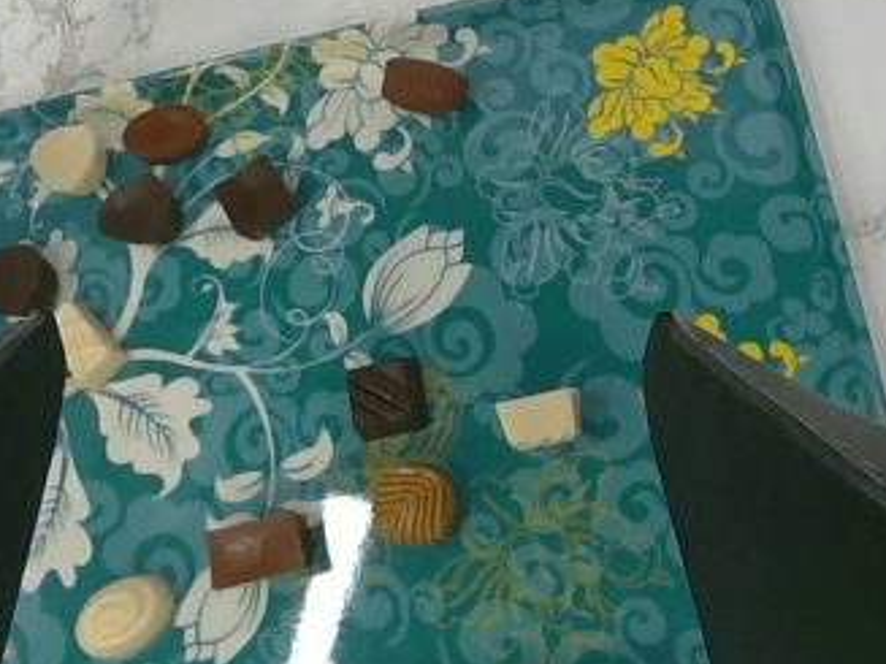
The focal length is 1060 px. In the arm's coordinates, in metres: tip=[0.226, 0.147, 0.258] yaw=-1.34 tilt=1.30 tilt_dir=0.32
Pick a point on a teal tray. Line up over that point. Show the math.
Teal tray: at (692, 256)
Where the gripper would land: (576, 539)
Error right in the picture ≈ 0.050 m
Error up in the picture ≈ 0.096 m
Picture right, in the arm's axes = (cos(yaw), sin(yaw)) = (cos(-1.34), sin(-1.34)) = (0.229, -0.973)
Picture up, in the arm's axes = (-sin(yaw), cos(yaw)) = (0.973, 0.229)
Move = error right × picture right + error up × picture up = 0.050 × (0.229, -0.973) + 0.096 × (0.973, 0.229) = (0.105, -0.027) m
Goal = tip + move = (0.226, 0.147) + (0.105, -0.027) = (0.331, 0.120) m
Length of the move = √(0.105² + (-0.027)²) = 0.108 m
Already lined up (within 0.02 m)? 0.108 ≥ 0.02, so no
